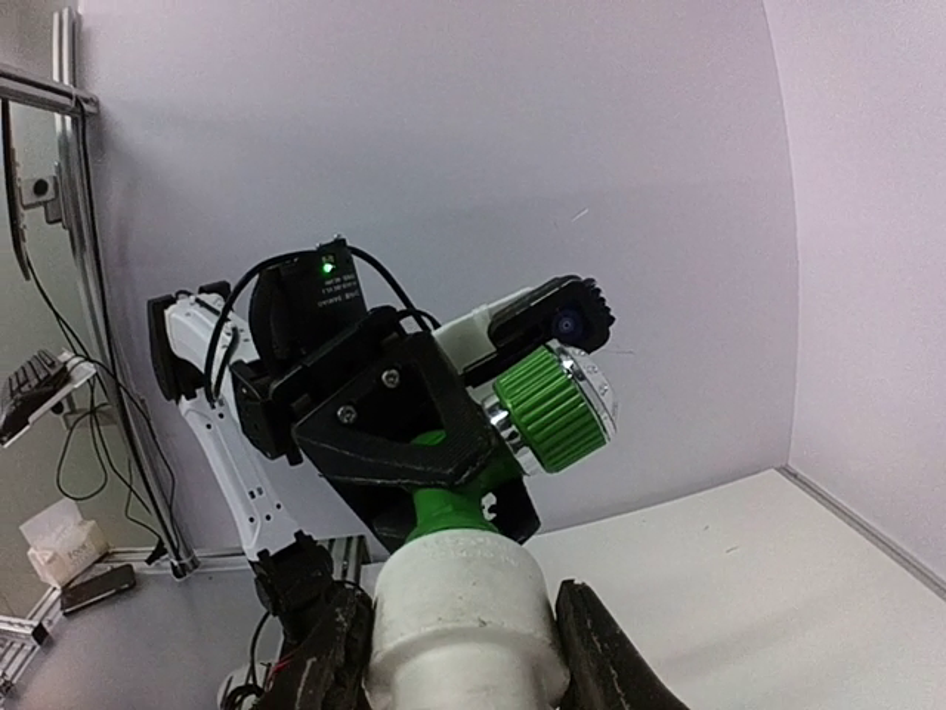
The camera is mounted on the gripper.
the green ribbed knob longest dimension	3.6 centimetres
the green ribbed knob measured width	2.2 centimetres
nearer of the small white fitting and the green ribbed knob	the small white fitting
